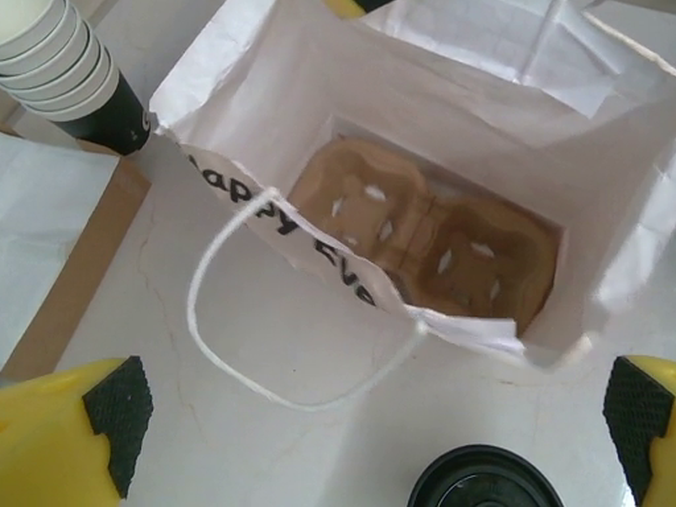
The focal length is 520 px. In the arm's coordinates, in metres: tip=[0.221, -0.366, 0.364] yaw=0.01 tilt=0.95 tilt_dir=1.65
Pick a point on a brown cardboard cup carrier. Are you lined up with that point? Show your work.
Brown cardboard cup carrier: pixel (424, 236)
Going straight down, the gripper lands at: (419, 451)
Error right in the image ≈ 0.013 m
Error up in the image ≈ 0.144 m
Image right, in the arm's axes = (cos(yaw), sin(yaw)) = (cos(0.01), sin(0.01)) = (1.000, 0.010)
Image up, in the arm's axes = (-sin(yaw), cos(yaw)) = (-0.010, 1.000)
Move = error right * image right + error up * image up = 0.013 * (1.000, 0.010) + 0.144 * (-0.010, 1.000) = (0.012, 0.144) m
Goal = tip + move = (0.221, -0.366) + (0.012, 0.144) = (0.233, -0.222) m
Distance to move = sqrt(0.012^2 + 0.144^2) = 0.144 m
Lined up (within 0.02 m)? 0.144 >= 0.02, so no
